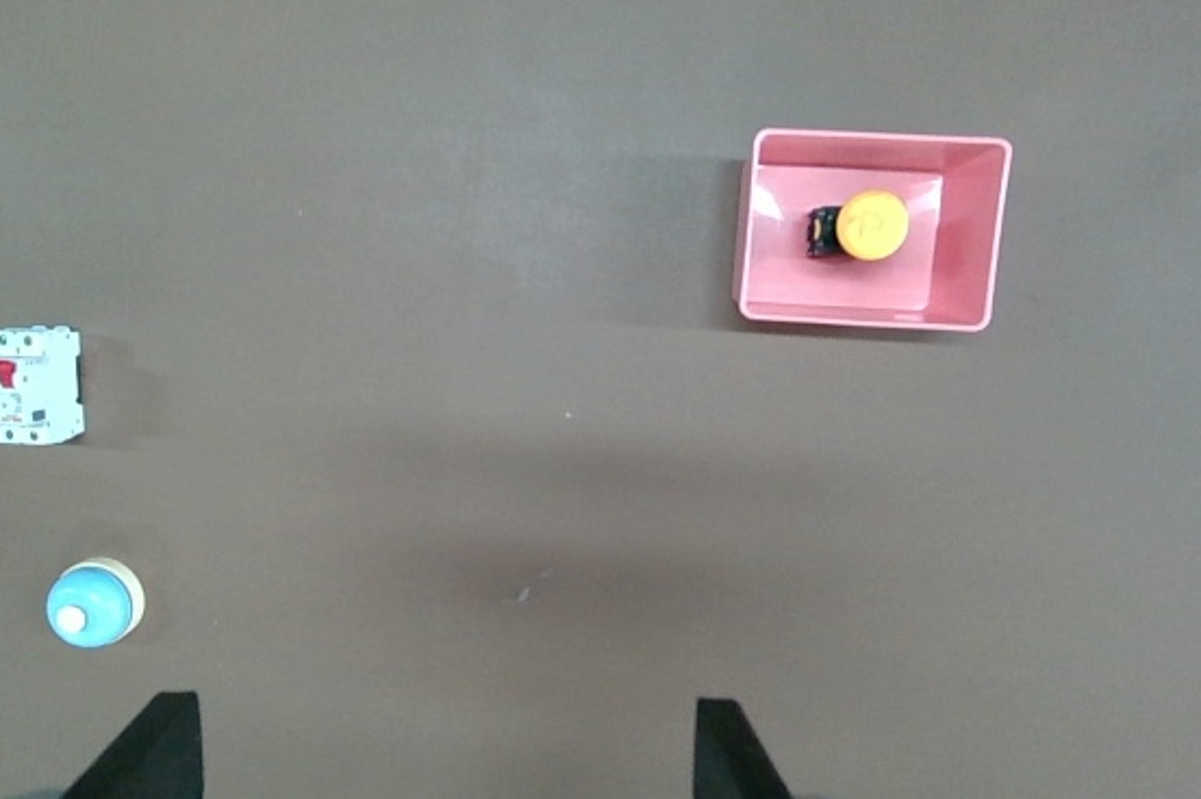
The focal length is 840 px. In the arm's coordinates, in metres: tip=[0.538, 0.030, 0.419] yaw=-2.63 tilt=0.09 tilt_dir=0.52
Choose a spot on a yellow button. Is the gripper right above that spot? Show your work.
Yellow button: pixel (876, 220)
Going straight down, the gripper lands at: (542, 427)
Gap right in the image ≈ 0.193 m
Gap up in the image ≈ 0.128 m
Image right, in the arm's axes = (cos(yaw), sin(yaw)) = (cos(-2.63), sin(-2.63)) = (-0.872, -0.490)
Image up, in the arm's axes = (-sin(yaw), cos(yaw)) = (0.490, -0.872)
Move = gap right × image right + gap up × image up = 0.193 × (-0.872, -0.490) + 0.128 × (0.490, -0.872) = (-0.106, -0.206) m
New position = tip + move = (0.538, 0.030) + (-0.106, -0.206) = (0.432, -0.176) m
Length of the move = √((-0.106)² + (-0.206)²) = 0.232 m
Lined up (within 0.02 m)? 0.232 ≥ 0.02, so no
